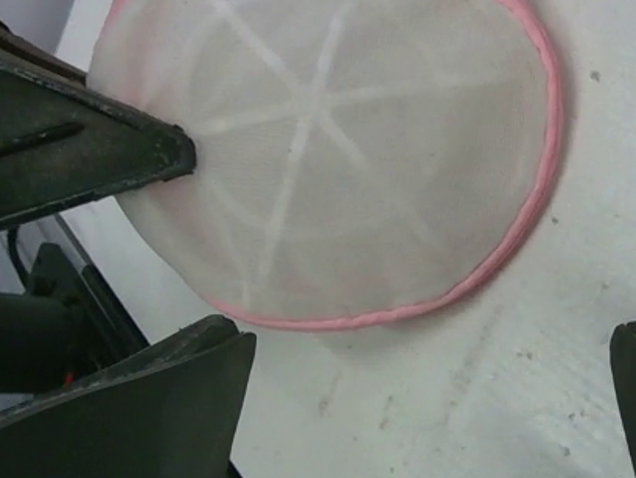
Between point 153,285 and point 470,114, the greater distance from the camera belongs to point 153,285.
The camera sees point 27,357 at a depth of 17.4in.
Judging by eye, point 296,310 is 9.5in from the camera.
